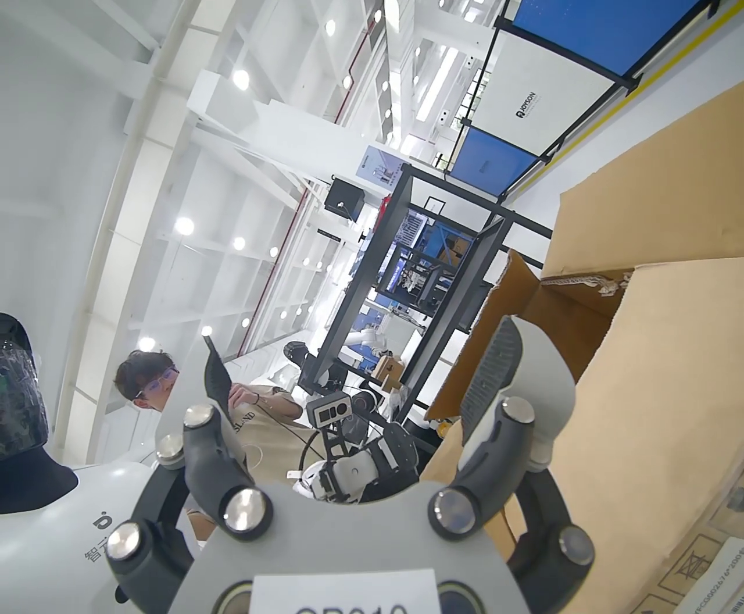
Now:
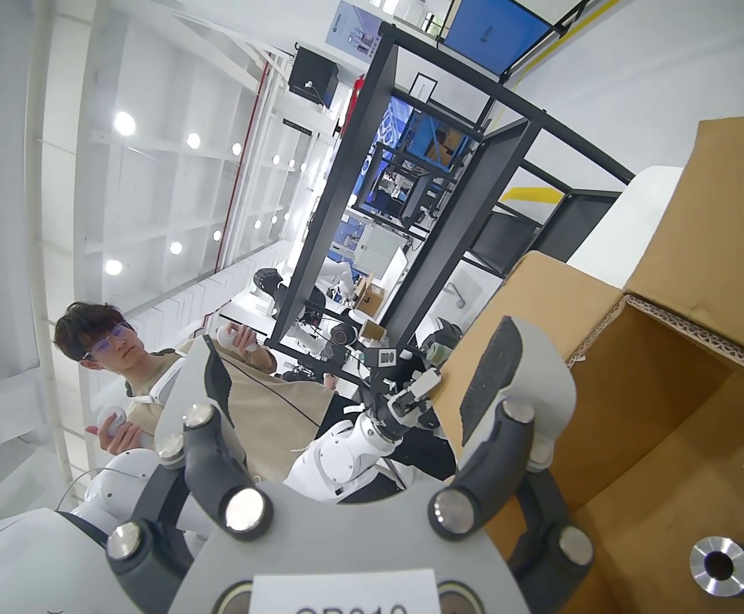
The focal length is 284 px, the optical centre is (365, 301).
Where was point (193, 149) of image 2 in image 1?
[237, 250]
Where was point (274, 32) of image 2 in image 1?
[315, 166]
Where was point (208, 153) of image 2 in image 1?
[249, 254]
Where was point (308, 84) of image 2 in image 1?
[340, 204]
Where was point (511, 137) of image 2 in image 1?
[494, 232]
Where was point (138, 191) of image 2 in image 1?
[185, 280]
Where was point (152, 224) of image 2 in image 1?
[190, 310]
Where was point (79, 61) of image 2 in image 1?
[162, 176]
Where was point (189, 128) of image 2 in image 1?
[236, 233]
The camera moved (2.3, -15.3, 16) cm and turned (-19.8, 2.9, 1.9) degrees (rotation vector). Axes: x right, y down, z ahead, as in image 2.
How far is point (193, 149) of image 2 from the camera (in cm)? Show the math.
Same point in image 1: (237, 250)
Lens distortion: small
Without the rotation = (237, 250) rotated by (19.8, -2.9, -1.9) degrees = (197, 140)
Shift in y = 140 - 149 = -9 px, too small to triangulate
Estimated depth: about 377.4 cm
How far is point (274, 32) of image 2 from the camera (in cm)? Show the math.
Same point in image 1: (315, 166)
Lens distortion: too large to triangulate
Estimated depth: about 244.0 cm
